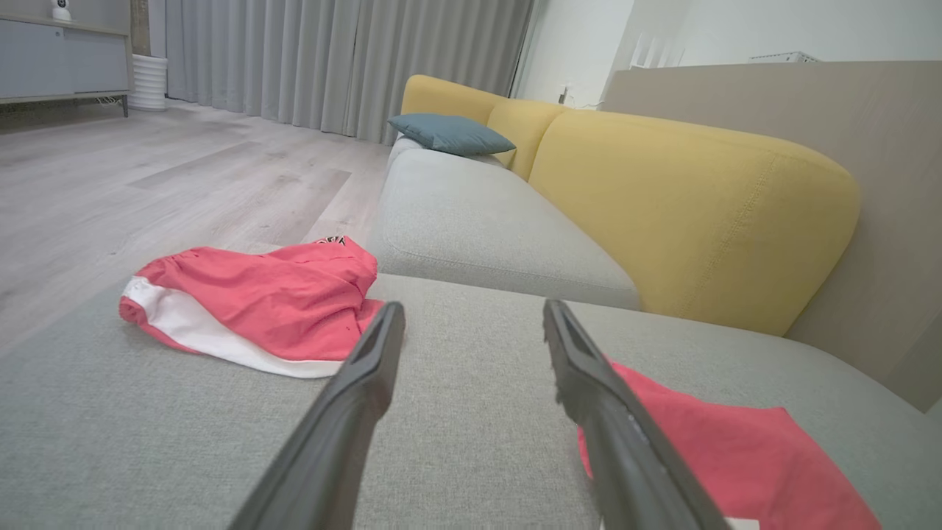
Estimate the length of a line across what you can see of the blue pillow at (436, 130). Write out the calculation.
Physical size ≈ 64.1 cm
Opposite edges: (388, 121), (514, 146)
Size in pixels = √((514 − 388)² + (146 − 121)²) = 128 px
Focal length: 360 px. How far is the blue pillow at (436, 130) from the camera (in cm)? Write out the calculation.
Depth = focal length × physical size / size in pixels = 360 × 64.1 / 128 = 180.3 cm
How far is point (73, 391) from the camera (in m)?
0.220
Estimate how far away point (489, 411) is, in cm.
27.8
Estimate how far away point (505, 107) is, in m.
2.349
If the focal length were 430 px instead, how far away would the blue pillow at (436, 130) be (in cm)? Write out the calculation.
Depth = focal length × physical size / size in pixels = 430 × 64.1 / 128 = 215.3 cm
